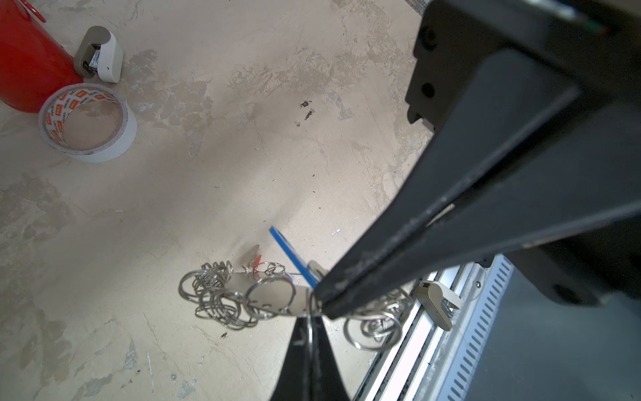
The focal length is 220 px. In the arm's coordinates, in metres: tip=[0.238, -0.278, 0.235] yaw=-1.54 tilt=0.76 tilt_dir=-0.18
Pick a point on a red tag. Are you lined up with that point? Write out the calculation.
Red tag: at (257, 261)
Spot straight below the gripper: (273, 281)
Error right in the image ≈ -0.022 m
Error up in the image ≈ 0.024 m
Image right, in the arm's axes = (cos(yaw), sin(yaw)) = (cos(-1.54), sin(-1.54)) = (0.031, -1.000)
Image up, in the arm's axes = (-sin(yaw), cos(yaw)) = (1.000, 0.031)
Move = error right · image right + error up · image up = -0.022 · (0.031, -1.000) + 0.024 · (1.000, 0.031) = (0.023, 0.023) m
Target = tip + move = (0.238, -0.278) + (0.023, 0.023) = (0.261, -0.255) m
Length of the move = √(0.023² + 0.023²) = 0.033 m
Lined up (within 0.02 m)? 0.033 ≥ 0.02, so no
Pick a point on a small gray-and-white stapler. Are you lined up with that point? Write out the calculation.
Small gray-and-white stapler: at (100, 55)
Spot straight below the gripper: (273, 281)
Error right in the image ≈ -0.238 m
Error up in the image ≈ 0.268 m
Image right, in the arm's axes = (cos(yaw), sin(yaw)) = (cos(-1.54), sin(-1.54)) = (0.031, -1.000)
Image up, in the arm's axes = (-sin(yaw), cos(yaw)) = (1.000, 0.031)
Move = error right · image right + error up · image up = -0.238 · (0.031, -1.000) + 0.268 · (1.000, 0.031) = (0.261, 0.246) m
Target = tip + move = (0.238, -0.278) + (0.261, 0.246) = (0.499, -0.032) m
Length of the move = √(0.261² + 0.246²) = 0.359 m
Lined up (within 0.02 m)? 0.359 ≥ 0.02, so no
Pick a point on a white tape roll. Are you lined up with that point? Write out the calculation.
White tape roll: at (88, 123)
Spot straight below the gripper: (273, 281)
Error right in the image ≈ -0.249 m
Error up in the image ≈ 0.189 m
Image right, in the arm's axes = (cos(yaw), sin(yaw)) = (cos(-1.54), sin(-1.54)) = (0.031, -1.000)
Image up, in the arm's axes = (-sin(yaw), cos(yaw)) = (1.000, 0.031)
Move = error right · image right + error up · image up = -0.249 · (0.031, -1.000) + 0.189 · (1.000, 0.031) = (0.181, 0.255) m
Target = tip + move = (0.238, -0.278) + (0.181, 0.255) = (0.419, -0.023) m
Length of the move = √(0.181² + 0.255²) = 0.313 m
Lined up (within 0.02 m)? 0.313 ≥ 0.02, so no
